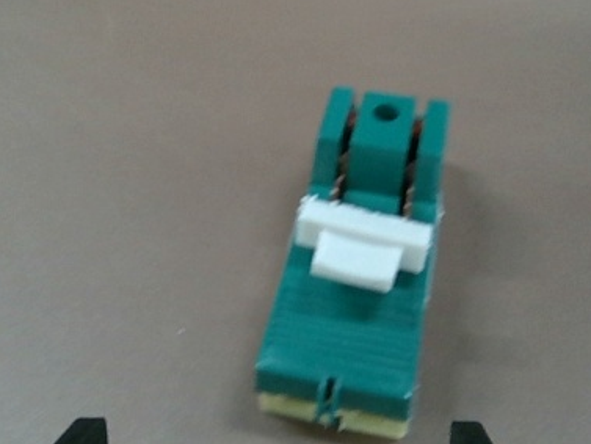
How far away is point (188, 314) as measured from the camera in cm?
21.0

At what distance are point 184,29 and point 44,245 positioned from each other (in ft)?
0.476

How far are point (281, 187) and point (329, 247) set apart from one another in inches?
3.23

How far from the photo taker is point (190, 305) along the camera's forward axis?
212 millimetres

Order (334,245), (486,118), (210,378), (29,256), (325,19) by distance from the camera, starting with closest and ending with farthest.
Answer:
(334,245)
(210,378)
(29,256)
(486,118)
(325,19)

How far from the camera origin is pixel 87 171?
255 mm

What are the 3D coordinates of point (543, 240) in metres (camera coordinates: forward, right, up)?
(0.224, 0.093, -0.007)

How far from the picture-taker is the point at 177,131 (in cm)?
26.9

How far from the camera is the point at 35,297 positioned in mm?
216

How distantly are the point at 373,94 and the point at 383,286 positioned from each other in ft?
0.248

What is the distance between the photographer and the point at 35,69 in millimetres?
301

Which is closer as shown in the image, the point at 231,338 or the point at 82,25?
the point at 231,338

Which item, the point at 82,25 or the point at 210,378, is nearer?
the point at 210,378

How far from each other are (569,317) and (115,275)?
0.525 ft

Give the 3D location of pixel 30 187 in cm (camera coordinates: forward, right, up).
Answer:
(25.0, -10.8, 1.4)

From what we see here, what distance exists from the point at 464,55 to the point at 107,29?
0.184 metres

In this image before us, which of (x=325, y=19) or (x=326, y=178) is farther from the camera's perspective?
(x=325, y=19)

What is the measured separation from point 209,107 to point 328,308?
14.0 cm

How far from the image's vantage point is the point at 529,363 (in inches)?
7.59

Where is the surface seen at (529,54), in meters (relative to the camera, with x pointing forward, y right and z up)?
(0.298, 0.116, 0.083)

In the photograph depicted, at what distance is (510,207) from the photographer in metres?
0.235

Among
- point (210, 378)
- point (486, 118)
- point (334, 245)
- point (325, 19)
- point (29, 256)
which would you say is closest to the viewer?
point (334, 245)

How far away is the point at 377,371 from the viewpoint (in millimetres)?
159
